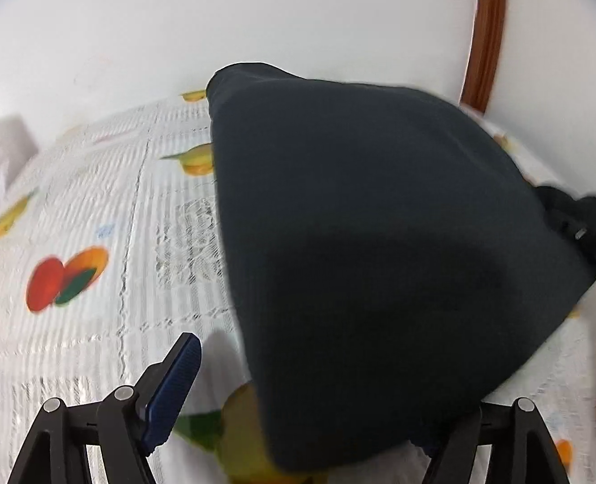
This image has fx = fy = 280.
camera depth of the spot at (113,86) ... 12.8 inches
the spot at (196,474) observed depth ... 2.9 inches
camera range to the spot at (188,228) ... 6.6 inches
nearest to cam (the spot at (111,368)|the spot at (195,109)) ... the spot at (111,368)
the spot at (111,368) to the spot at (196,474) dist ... 2.6 inches
